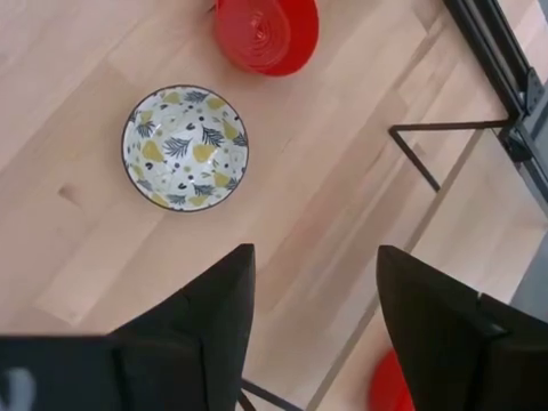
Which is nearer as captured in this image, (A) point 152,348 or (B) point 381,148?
(A) point 152,348

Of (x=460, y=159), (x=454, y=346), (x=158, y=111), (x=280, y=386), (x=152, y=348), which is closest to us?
(x=152, y=348)

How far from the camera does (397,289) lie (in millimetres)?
89

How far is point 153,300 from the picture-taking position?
1.347ft

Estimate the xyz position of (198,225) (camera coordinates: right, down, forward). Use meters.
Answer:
(-0.086, 0.023, 0.423)

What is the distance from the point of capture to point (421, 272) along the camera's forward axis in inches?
3.32

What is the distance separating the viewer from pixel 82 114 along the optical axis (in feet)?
1.18

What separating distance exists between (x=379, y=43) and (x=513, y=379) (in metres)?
0.53

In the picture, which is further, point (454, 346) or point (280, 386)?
point (280, 386)

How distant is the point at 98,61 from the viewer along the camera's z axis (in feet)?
1.18

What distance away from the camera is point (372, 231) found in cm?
54.3

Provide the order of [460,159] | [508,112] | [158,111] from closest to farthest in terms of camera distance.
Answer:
1. [158,111]
2. [460,159]
3. [508,112]

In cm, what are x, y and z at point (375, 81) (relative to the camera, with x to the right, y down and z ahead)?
(14.1, -17.2, 51.3)

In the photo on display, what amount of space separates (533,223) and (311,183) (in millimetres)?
292

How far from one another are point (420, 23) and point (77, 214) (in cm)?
52.3

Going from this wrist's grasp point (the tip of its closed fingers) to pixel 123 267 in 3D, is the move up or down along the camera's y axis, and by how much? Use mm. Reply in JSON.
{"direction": "down", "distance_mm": 47}

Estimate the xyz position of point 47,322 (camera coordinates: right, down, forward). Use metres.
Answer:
(-0.223, 0.115, 0.366)

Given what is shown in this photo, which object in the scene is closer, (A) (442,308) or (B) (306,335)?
(A) (442,308)

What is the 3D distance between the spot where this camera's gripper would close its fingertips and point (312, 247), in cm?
39.3

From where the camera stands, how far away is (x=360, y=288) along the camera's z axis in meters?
0.55

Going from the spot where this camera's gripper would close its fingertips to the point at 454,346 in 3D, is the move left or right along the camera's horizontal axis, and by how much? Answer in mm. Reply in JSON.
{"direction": "right", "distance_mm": 21}

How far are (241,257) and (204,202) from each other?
0.939ft

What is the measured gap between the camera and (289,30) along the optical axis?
1.432 feet

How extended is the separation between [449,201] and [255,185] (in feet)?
0.72

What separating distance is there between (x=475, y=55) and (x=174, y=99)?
1.676 ft

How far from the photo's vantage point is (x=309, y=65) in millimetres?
464

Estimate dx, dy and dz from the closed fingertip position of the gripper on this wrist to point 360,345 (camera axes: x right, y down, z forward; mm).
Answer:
(71, 117, 247)
